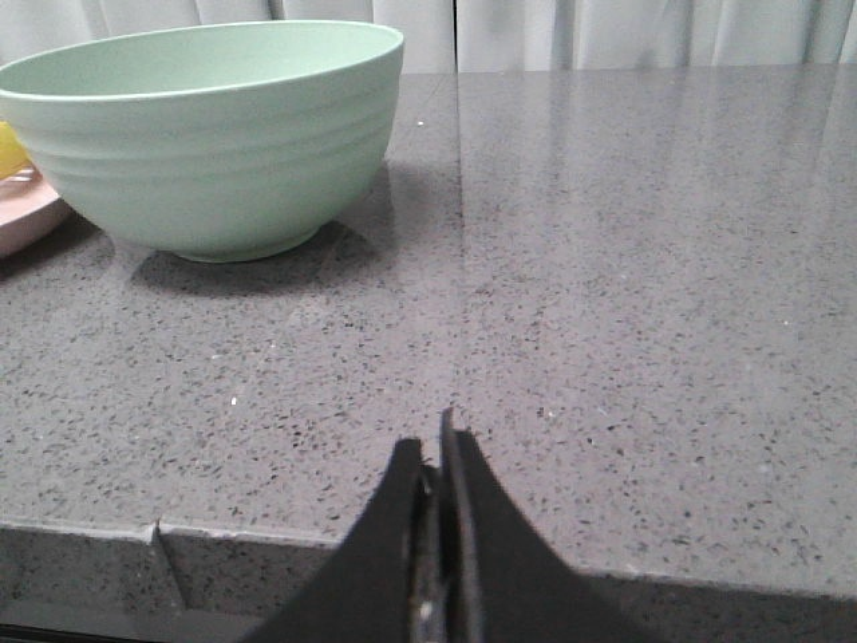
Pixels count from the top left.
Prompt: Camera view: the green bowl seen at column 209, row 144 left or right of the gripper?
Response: Left, as far as I can tell.

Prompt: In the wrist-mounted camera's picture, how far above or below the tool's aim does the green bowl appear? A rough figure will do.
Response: Move 4 cm up.

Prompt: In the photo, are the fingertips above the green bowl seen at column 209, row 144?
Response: No.

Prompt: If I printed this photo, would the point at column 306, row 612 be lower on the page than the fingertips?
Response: Yes.

